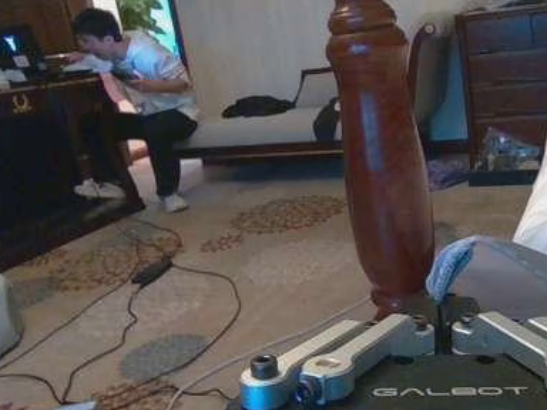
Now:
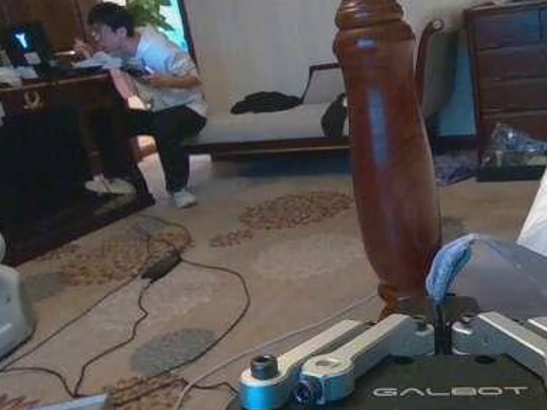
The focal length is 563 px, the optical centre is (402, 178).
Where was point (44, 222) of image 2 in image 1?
[33, 227]
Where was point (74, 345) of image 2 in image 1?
[63, 351]
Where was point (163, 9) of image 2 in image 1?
[154, 12]
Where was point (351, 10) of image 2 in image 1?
[343, 15]
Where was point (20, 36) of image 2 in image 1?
[9, 39]
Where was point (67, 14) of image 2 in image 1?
[57, 18]
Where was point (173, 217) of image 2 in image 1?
[163, 221]
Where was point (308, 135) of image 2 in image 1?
[300, 140]
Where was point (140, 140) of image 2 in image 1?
[130, 143]
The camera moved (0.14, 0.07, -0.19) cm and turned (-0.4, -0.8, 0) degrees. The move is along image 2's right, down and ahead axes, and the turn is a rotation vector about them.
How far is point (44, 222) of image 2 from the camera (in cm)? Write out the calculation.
Same point in image 1: (33, 227)
Lens distortion: small
Corrected for the turn = (33, 227) rotated by (0.4, 0.8, 0) degrees = (44, 223)
Parallax in y = 223 - 222 = 1 px, too small to triangulate
Depth by eye ≈ 284.7 cm
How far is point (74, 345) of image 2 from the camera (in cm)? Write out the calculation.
Same point in image 1: (63, 351)
Lens distortion: small
Corrected for the turn = (63, 351) rotated by (0.4, 0.8, 0) degrees = (74, 345)
Parallax in x = 74 - 74 = 0 px, too small to triangulate
Depth by eye ≈ 174.7 cm
